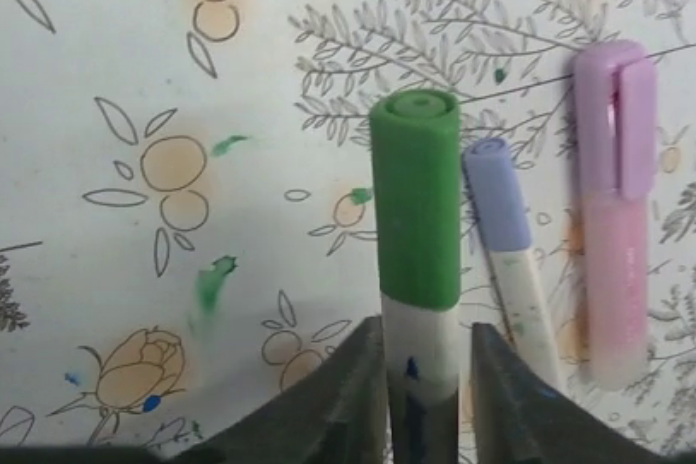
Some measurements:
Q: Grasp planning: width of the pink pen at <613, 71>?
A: ~2.0 cm
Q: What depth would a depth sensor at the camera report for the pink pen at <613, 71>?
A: ~18.5 cm
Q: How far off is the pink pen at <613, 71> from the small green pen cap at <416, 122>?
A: ~12.8 cm
